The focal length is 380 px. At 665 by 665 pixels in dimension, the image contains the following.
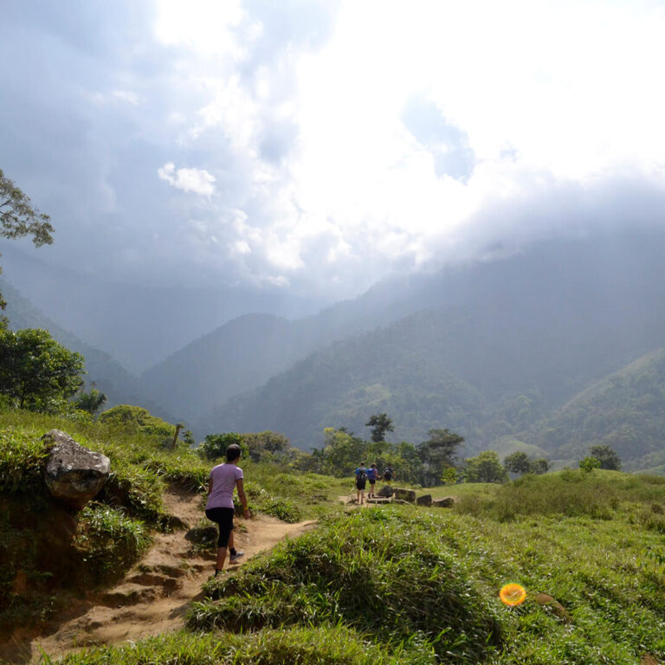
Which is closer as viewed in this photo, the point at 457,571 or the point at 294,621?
the point at 294,621

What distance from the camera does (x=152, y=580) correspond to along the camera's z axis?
600 centimetres

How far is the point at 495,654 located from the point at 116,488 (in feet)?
21.8

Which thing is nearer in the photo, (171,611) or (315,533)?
(171,611)

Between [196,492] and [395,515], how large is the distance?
4736 mm

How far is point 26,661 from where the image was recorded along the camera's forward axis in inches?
162

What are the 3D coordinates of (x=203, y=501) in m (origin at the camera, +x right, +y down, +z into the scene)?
(-3.00, 3.95, 8.86)

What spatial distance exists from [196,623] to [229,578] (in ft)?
2.37

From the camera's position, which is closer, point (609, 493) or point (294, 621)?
point (294, 621)

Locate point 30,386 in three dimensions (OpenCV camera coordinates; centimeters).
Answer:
(-1968, 353, 2475)

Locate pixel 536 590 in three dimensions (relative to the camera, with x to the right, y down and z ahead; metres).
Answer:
(3.57, 4.52, 6.64)

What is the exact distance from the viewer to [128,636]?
4742mm

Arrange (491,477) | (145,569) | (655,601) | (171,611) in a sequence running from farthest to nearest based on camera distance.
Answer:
(491,477) → (655,601) → (145,569) → (171,611)

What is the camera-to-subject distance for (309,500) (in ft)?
47.8

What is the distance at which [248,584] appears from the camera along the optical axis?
514 centimetres

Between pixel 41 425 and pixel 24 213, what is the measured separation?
2285 centimetres

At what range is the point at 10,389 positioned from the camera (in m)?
24.2

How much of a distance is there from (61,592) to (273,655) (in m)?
3.63

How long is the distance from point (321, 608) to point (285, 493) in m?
8.79

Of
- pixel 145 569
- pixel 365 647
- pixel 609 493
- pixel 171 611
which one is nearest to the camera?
pixel 365 647

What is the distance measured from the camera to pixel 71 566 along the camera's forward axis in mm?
5551

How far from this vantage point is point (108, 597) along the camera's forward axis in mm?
5445

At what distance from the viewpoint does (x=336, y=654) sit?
12.1 ft
